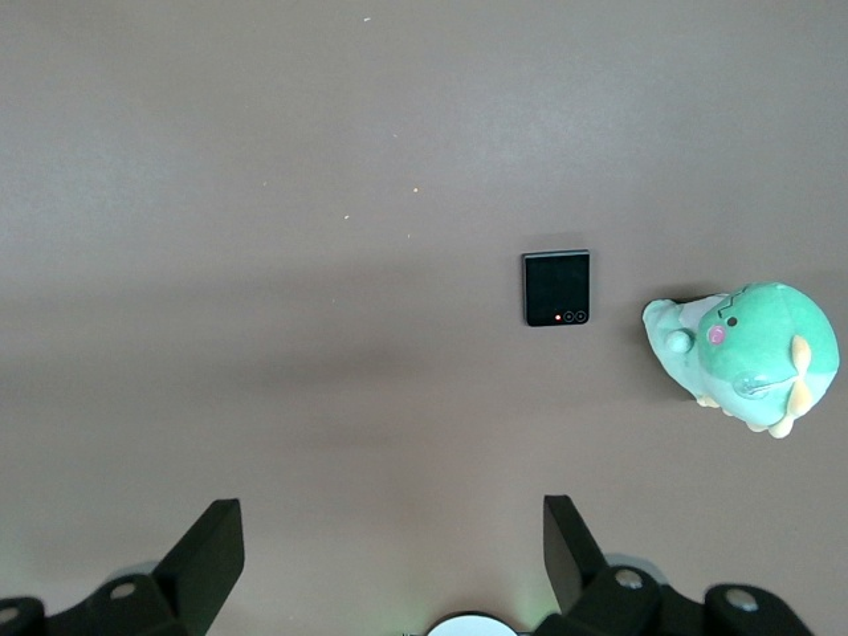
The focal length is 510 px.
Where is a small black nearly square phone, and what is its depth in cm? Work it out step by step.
Location: (554, 274)
Edge pixels: (555, 252), (558, 324)
Apparent size = √((558 − 555)² + (324 − 252)²) = 72 px
Actual size ≈ 8.2 cm
Depth = focal length × actual size / apparent size = 510 × 8.2 / 72 = 58.1 cm
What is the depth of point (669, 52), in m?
0.513
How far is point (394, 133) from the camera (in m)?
0.550
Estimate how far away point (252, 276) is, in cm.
60.1
